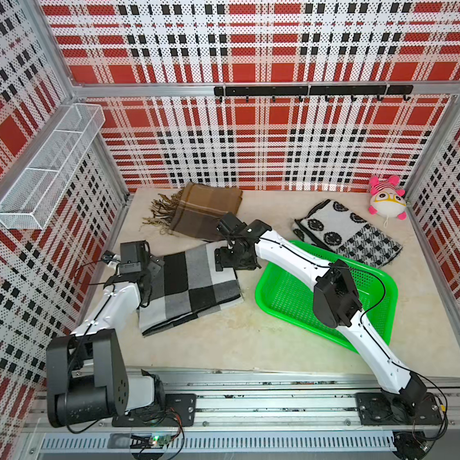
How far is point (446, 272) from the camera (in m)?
1.047
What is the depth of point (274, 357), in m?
0.836
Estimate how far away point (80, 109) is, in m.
0.915
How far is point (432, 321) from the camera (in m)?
0.899
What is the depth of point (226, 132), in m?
1.070
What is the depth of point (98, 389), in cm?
42.3
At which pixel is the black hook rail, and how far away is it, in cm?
(273, 92), 89.9 cm
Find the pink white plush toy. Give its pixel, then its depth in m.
(388, 200), 1.110 m
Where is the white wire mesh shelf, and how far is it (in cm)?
(37, 193), 72.1 cm
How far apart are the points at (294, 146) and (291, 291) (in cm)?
53.6
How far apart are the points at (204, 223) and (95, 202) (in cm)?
39.7
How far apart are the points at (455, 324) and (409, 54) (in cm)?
81.2
